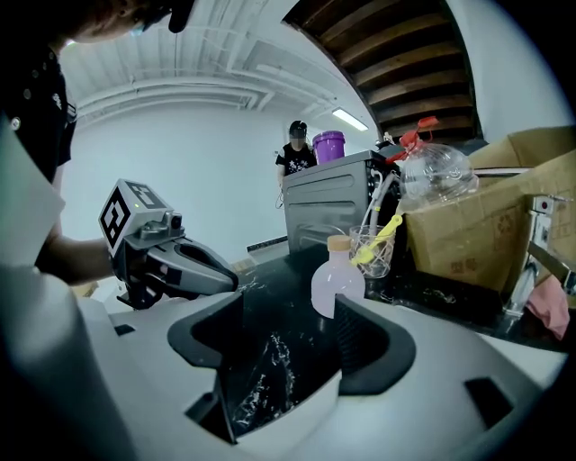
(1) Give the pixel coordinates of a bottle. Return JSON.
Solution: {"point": [338, 281]}
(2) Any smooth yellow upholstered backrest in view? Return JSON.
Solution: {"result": false}
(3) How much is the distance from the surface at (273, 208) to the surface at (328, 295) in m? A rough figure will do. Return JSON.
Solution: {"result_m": 2.1}
